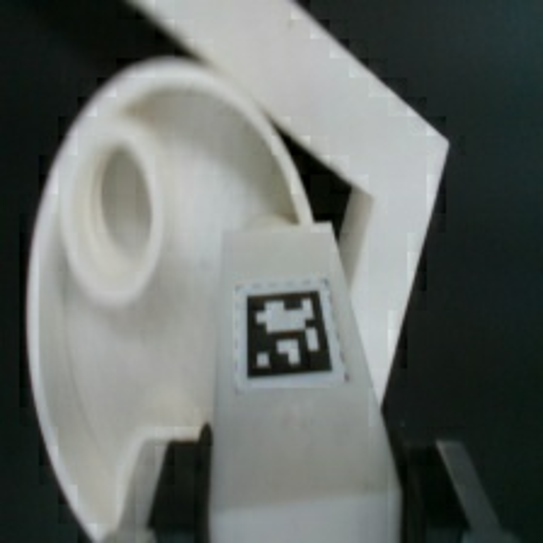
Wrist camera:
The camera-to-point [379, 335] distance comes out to 14 centimetres.
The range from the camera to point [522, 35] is 16 centimetres.
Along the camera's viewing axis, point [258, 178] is 15 centimetres out.
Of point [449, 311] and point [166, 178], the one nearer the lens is point [166, 178].
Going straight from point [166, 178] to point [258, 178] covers 4 centimetres.
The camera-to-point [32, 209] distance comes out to 15 centimetres.
